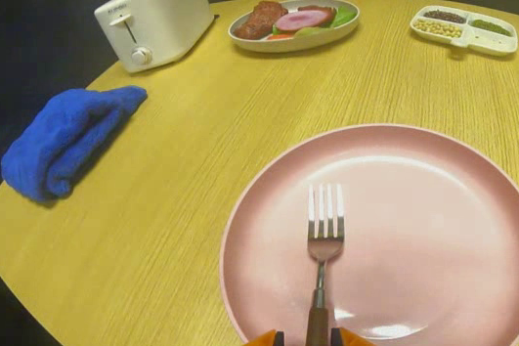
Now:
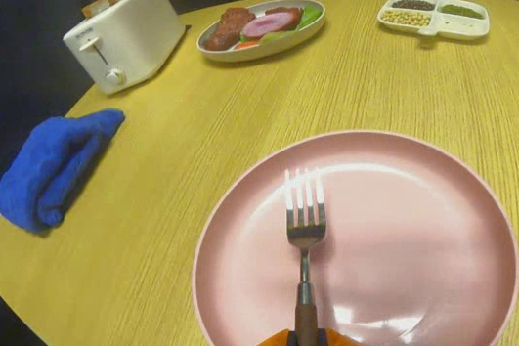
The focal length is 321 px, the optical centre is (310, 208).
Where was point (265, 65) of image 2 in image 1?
[296, 59]
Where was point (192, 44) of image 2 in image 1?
[221, 32]
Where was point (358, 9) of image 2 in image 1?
[390, 15]
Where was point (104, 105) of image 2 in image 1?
[126, 82]
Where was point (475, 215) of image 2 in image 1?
[505, 217]
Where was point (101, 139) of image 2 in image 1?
[121, 114]
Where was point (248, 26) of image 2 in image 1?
[281, 20]
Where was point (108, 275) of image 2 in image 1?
[115, 252]
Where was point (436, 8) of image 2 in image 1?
[467, 22]
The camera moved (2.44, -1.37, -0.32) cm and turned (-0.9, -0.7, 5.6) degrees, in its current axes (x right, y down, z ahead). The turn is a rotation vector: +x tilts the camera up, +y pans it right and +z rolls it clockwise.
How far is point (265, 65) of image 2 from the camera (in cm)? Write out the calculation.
Same point in image 1: (296, 59)
Lens distortion: too large to triangulate
Estimated depth ≈ 38.2 cm
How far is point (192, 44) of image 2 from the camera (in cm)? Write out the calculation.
Same point in image 1: (221, 32)
Lens distortion: too large to triangulate
Estimated depth ≈ 48.3 cm
